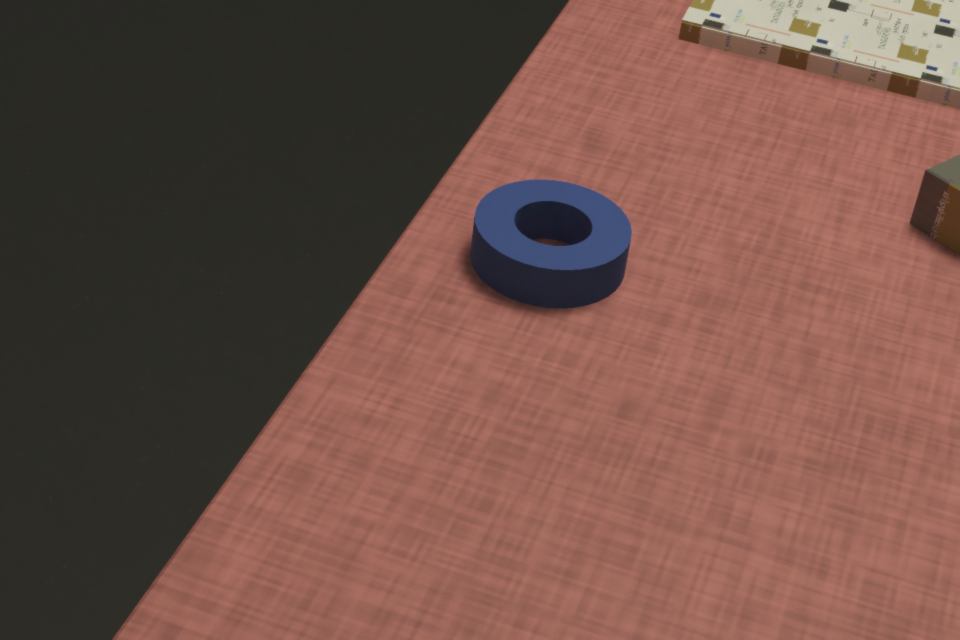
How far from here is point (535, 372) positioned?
67.0cm

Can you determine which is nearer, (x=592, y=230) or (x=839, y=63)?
(x=592, y=230)

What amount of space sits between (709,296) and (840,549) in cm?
14.5

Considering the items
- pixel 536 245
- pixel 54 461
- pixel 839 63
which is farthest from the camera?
pixel 54 461

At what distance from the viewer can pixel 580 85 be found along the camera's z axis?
0.85 metres

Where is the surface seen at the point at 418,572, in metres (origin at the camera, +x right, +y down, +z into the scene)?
(-0.020, 0.083, 0.581)

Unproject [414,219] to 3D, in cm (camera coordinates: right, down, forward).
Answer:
(-2.8, -4.2, 74.4)

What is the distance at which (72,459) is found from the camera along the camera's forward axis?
1.63 m

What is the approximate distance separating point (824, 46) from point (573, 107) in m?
0.14

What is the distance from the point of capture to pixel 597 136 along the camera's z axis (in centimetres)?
81.0

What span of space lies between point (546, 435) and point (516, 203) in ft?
0.40

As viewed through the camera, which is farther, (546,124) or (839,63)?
(839,63)

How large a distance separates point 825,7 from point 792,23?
0.096ft

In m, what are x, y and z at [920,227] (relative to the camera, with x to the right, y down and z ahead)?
(0.192, -0.040, 0.773)

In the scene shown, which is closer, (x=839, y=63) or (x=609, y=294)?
(x=609, y=294)

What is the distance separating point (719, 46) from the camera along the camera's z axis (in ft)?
2.91

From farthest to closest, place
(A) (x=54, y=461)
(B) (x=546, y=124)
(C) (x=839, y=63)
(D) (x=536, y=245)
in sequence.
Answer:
(A) (x=54, y=461), (C) (x=839, y=63), (B) (x=546, y=124), (D) (x=536, y=245)

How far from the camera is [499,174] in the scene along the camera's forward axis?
77.7 cm

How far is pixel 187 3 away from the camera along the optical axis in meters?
2.34

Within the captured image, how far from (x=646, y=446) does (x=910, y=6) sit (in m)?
0.39

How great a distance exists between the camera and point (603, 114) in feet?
2.71

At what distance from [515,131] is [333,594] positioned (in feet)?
0.99

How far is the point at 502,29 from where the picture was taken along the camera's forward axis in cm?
236.9
